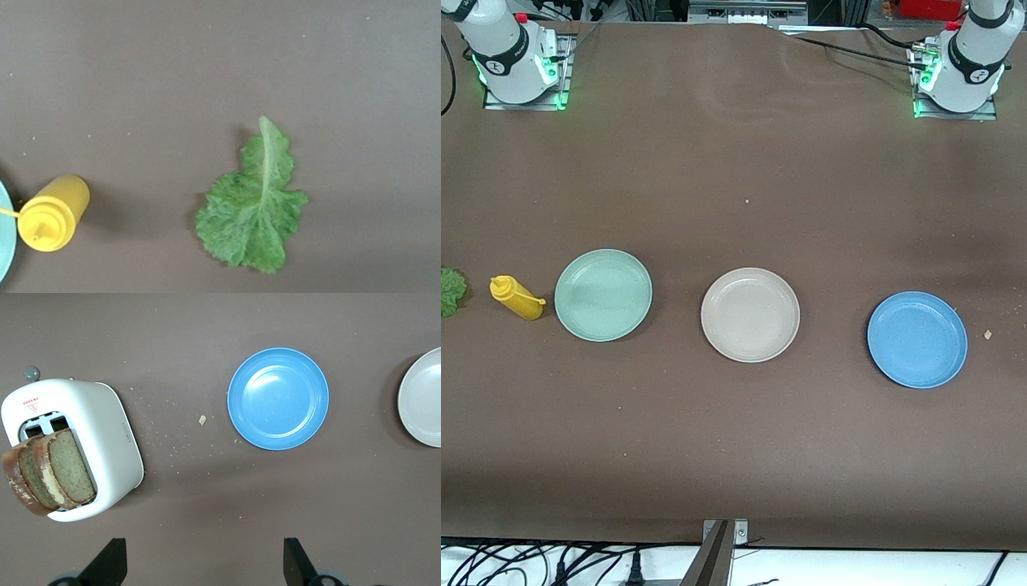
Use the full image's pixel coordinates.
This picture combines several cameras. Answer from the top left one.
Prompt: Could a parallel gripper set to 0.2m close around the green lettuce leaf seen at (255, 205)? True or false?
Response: True.

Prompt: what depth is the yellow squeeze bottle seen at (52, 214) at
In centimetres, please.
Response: Around 39.6cm.

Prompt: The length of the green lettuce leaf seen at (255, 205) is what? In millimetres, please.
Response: Around 152mm.

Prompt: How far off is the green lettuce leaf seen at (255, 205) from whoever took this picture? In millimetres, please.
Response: Around 530mm.

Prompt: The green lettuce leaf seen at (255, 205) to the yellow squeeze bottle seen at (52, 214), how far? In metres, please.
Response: Around 0.233m.

